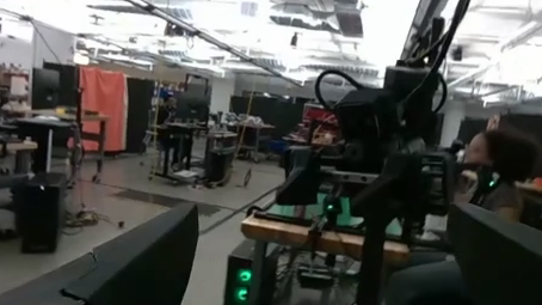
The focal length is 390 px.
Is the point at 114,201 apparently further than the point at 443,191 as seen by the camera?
Yes

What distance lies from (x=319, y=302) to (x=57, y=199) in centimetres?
230.5

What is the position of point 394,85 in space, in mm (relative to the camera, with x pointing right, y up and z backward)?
(137, 74, -420)

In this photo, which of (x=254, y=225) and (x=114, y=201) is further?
(x=114, y=201)

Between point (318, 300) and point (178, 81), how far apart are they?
4.465 metres

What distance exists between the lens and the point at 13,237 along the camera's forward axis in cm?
354.5

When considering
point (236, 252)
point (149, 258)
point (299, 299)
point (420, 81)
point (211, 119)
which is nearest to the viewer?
point (149, 258)

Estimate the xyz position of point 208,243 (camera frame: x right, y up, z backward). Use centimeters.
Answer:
(-62.2, -91.0, -391.2)

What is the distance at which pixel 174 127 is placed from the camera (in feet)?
20.326

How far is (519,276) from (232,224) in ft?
14.980

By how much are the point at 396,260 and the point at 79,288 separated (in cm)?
176.5

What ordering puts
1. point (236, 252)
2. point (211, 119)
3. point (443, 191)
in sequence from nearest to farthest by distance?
point (443, 191)
point (236, 252)
point (211, 119)

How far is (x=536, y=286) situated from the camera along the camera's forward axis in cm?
7.1

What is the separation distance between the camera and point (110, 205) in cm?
476.3

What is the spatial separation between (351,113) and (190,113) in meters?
6.078

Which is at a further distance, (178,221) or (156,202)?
(156,202)

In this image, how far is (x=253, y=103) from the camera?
6.316 metres

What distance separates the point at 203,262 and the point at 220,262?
0.147m

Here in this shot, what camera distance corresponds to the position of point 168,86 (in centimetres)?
626.9

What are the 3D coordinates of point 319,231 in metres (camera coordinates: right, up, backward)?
(0.230, -0.371, -1.811)

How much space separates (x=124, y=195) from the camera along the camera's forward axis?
5178 mm

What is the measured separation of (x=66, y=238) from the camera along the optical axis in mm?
3652

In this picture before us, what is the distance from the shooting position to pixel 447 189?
0.338m
